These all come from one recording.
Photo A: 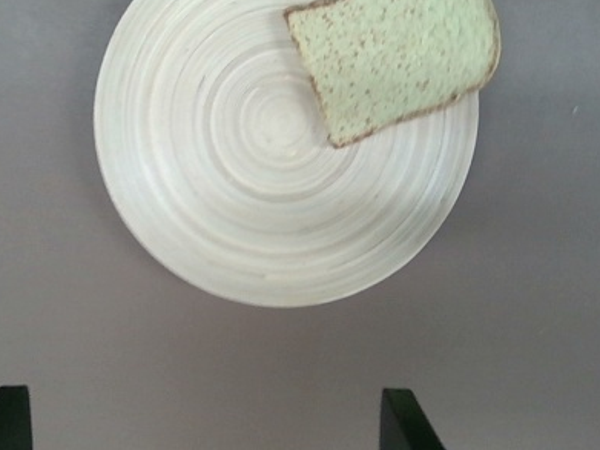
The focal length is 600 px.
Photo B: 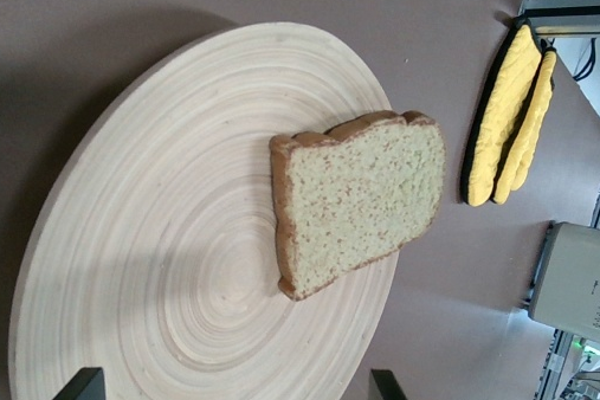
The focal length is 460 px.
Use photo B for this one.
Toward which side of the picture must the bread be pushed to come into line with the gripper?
left
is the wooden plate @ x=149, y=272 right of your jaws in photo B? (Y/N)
N
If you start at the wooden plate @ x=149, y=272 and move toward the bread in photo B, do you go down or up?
up
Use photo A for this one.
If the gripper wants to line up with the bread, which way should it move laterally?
right
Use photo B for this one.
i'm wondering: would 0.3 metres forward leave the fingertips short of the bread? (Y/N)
N
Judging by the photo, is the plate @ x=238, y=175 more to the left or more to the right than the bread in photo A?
left
